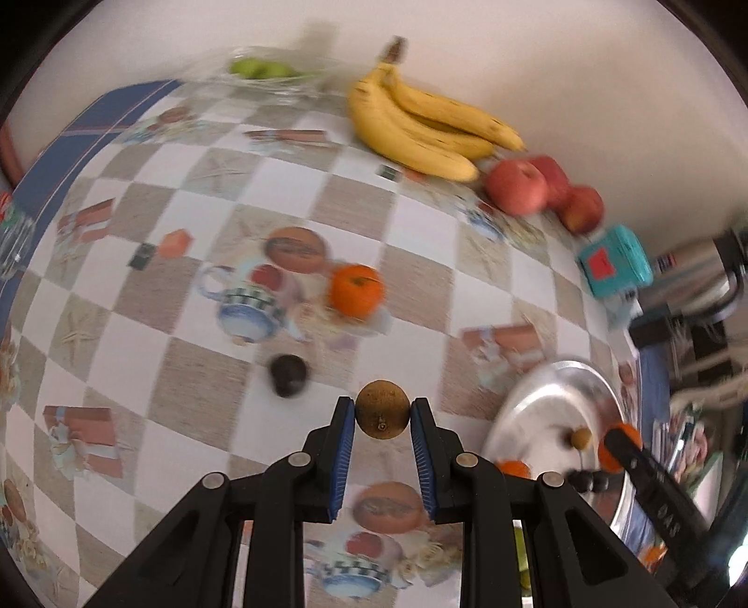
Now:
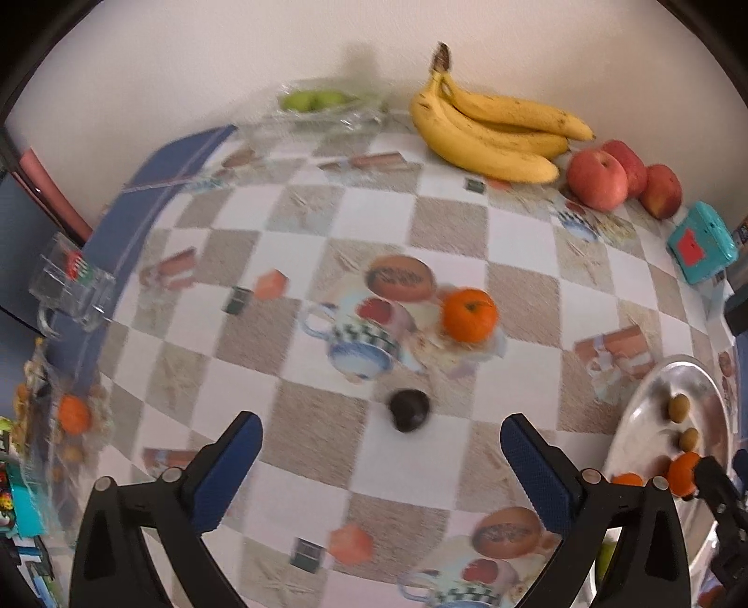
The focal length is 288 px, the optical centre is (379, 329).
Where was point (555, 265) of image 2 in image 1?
[452, 257]
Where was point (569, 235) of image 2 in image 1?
[474, 232]
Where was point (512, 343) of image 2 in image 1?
[397, 322]
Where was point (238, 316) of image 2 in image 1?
[141, 272]
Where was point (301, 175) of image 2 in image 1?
[227, 140]
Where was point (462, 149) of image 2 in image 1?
[385, 137]
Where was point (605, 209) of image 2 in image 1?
[517, 214]
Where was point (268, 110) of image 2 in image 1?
[215, 70]
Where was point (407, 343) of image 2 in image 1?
[293, 311]
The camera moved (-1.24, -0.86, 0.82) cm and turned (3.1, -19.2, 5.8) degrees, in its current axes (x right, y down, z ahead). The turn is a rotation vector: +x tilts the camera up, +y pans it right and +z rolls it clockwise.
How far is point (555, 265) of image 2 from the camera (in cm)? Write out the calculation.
Match in image 1: (452, 257)
Lens distortion: too large to triangulate
Depth by eye ≈ 20.9 cm
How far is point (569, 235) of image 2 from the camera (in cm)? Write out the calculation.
Match in image 1: (474, 232)
Lens distortion: too large to triangulate
Depth by eye ≈ 21.9 cm
